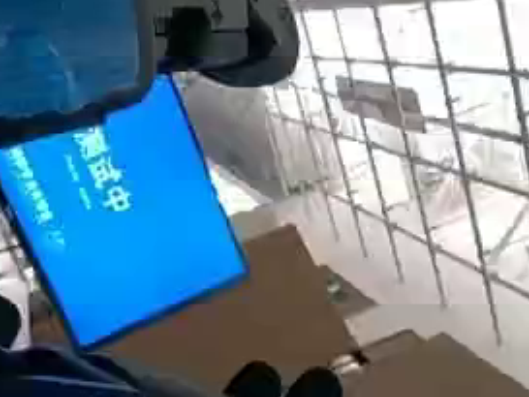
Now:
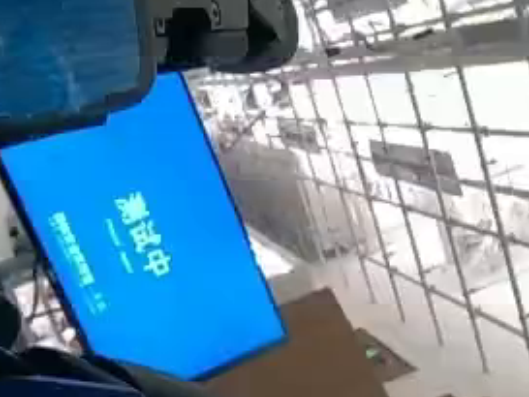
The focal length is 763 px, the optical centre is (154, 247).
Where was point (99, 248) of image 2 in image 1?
[58, 184]
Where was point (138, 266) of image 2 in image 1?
[97, 202]
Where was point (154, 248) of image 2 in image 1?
[113, 184]
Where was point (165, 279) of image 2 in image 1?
[126, 216]
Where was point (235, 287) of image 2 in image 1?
[197, 226]
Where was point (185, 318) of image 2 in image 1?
[145, 256]
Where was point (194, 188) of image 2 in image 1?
[156, 123]
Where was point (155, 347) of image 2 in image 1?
[116, 285]
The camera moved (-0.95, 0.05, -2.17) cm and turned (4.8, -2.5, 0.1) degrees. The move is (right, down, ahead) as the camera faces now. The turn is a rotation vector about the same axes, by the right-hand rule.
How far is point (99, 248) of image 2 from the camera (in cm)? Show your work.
Match in image 1: (58, 184)
Lens distortion: small
Without the rotation = (58, 184) rotated by (-4.8, 2.5, -0.1) degrees = (92, 248)
Parallax in x = 92 - 99 = -7 px, too small to triangulate
Estimated depth: about 128.7 cm
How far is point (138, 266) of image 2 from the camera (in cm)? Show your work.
Match in image 1: (97, 202)
Lens distortion: small
Without the rotation = (97, 202) rotated by (-4.8, 2.5, -0.1) degrees = (130, 266)
Parallax in x = 130 - 138 = -8 px, too small to triangulate
Estimated depth: about 130.5 cm
